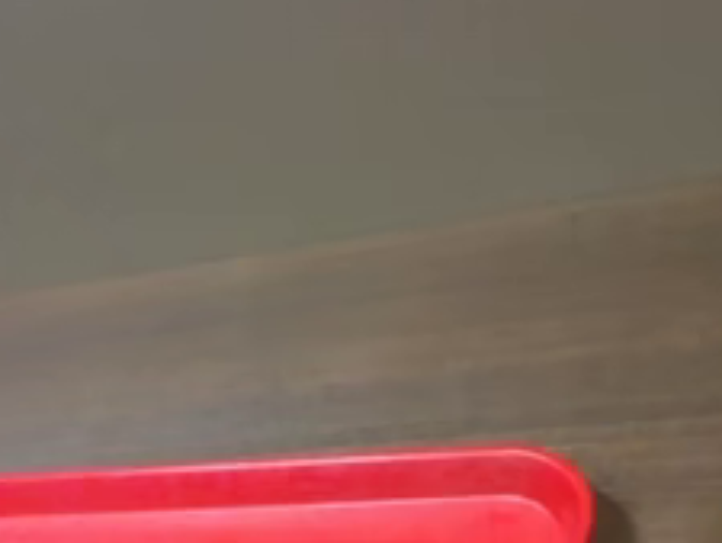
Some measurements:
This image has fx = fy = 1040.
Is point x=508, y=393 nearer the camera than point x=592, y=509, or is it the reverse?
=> point x=592, y=509
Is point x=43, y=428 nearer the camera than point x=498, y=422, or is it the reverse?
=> point x=498, y=422
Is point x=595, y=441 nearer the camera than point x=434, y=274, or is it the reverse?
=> point x=595, y=441
